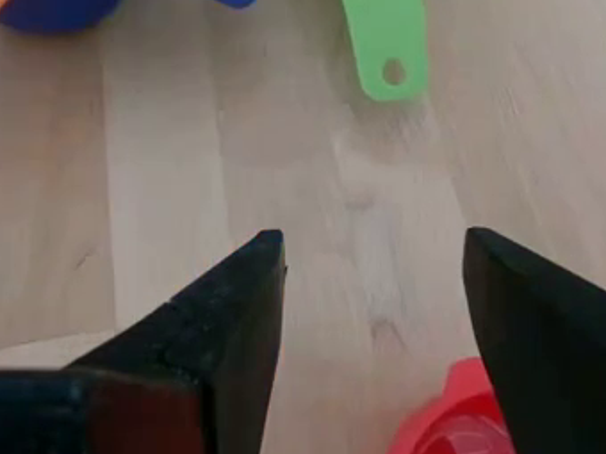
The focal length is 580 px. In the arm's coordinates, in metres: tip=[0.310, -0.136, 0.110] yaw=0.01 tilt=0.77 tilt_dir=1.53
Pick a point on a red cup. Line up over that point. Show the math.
Red cup: at (457, 426)
Spot straight below the gripper: (327, 329)
Offset right in the image ~ 0.038 m
Offset up in the image ~ -0.032 m
Image right, in the arm's axes = (cos(yaw), sin(yaw)) = (cos(0.01), sin(0.01)) = (1.000, 0.010)
Image up, in the arm's axes = (-sin(yaw), cos(yaw)) = (-0.010, 1.000)
Move = offset right * image right + offset up * image up = 0.038 * (1.000, 0.010) + (-0.032) * (-0.010, 1.000) = (0.038, -0.032) m
New position = tip + move = (0.310, -0.136) + (0.038, -0.032) = (0.348, -0.168) m
Distance to move = sqrt(0.038**2 + (-0.032)**2) = 0.050 m
Already lined up (within 0.02 m)? 0.050 >= 0.02, so no
